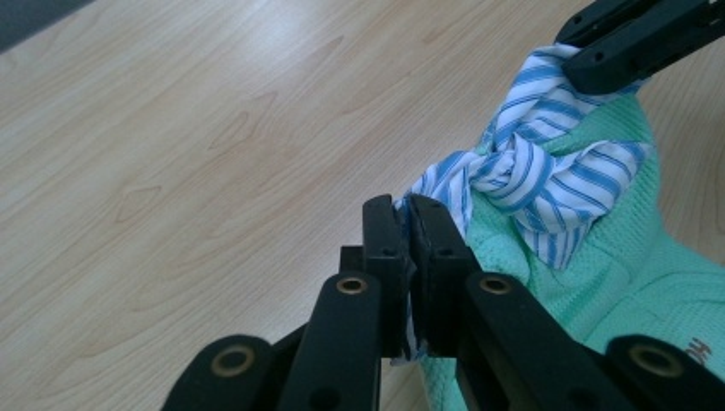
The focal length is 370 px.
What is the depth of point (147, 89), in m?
0.26
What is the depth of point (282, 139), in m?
0.24
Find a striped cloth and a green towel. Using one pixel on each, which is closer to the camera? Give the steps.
Striped cloth: at (554, 192), depth ≈ 11.8 cm
Green towel: at (635, 286), depth ≈ 18.2 cm
Comparison: 11.8 < 18.2
Closer to the camera: striped cloth
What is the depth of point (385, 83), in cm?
26.3
